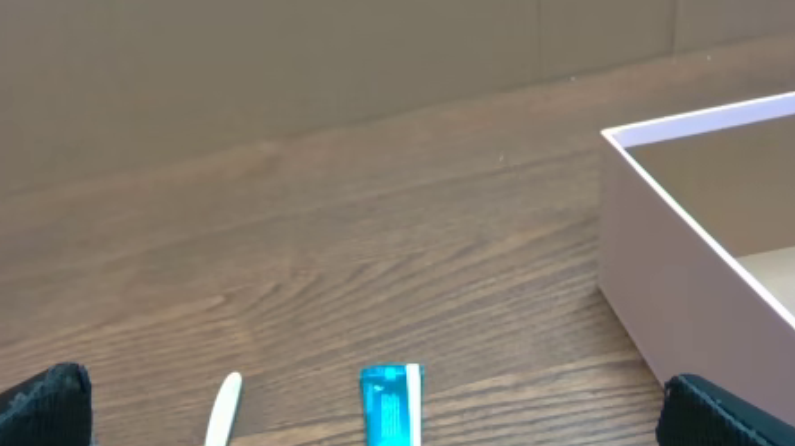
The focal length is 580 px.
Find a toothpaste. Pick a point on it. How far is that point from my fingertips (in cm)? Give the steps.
Where the fingertips would meet: pixel (373, 393), depth ≈ 9.5 cm
Toothpaste: pixel (391, 439), depth ≈ 26.4 cm
Ahead = object depth − fingertip depth = 26.4 − 9.5 = 16.9 cm
Right of the fingertips ≈ 0.6 cm
Down from the fingertips ≈ 8.1 cm
Distance = √(ahead² + right² + down²) = √(16.9² + 0.6² + 8.1²) = 18.8 cm
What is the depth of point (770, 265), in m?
0.333
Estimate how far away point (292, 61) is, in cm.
56.9
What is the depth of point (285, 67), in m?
0.570
